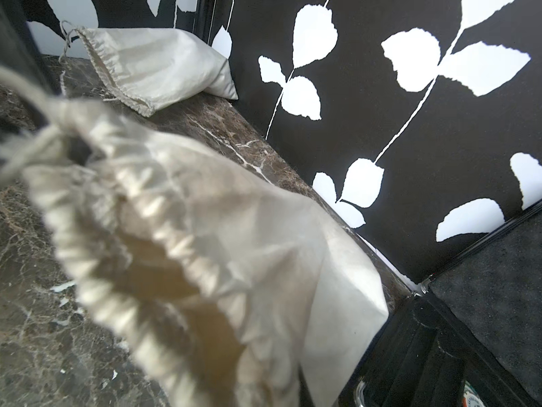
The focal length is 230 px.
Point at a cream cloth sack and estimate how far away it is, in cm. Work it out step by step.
Position in the image: (154, 65)
Opposite edges: (97, 72), (230, 72)
Size in pixels = 230 − 97 = 133 px
Physical size ≈ 26.2 cm
Distance = focal length × physical size ÷ size in pixels = 230 × 26.2 ÷ 133 = 45.3 cm
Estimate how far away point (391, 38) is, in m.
0.345
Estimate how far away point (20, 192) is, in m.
0.243
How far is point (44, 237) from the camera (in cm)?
22.6
